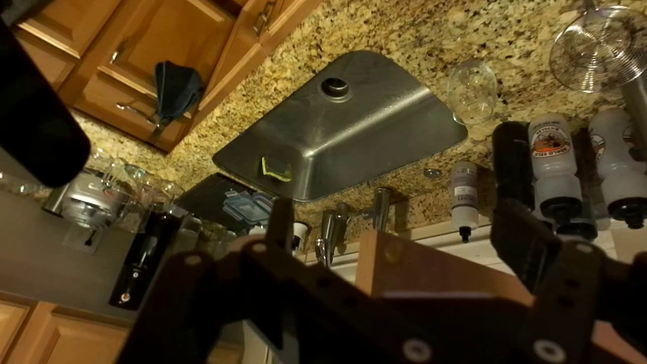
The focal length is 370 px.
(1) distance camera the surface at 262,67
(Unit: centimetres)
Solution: About 82.0 centimetres.
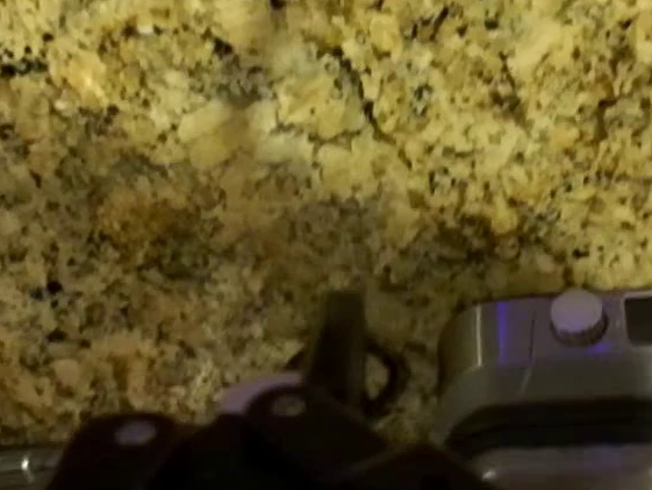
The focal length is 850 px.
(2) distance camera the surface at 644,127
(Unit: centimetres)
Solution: About 45.6 centimetres.
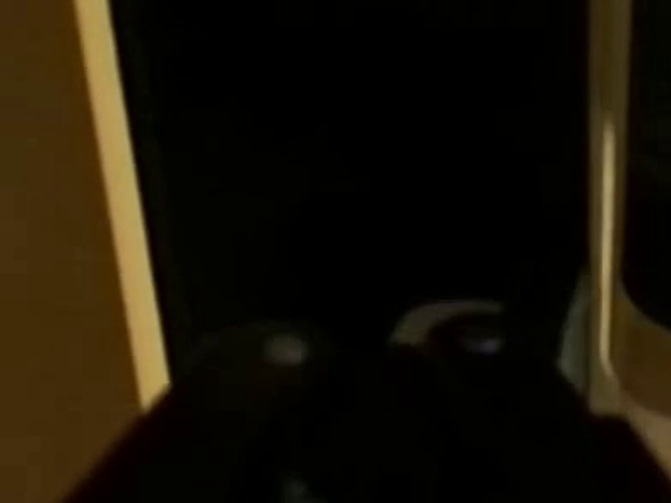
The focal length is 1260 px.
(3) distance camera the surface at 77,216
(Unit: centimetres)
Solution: About 19.8 centimetres.
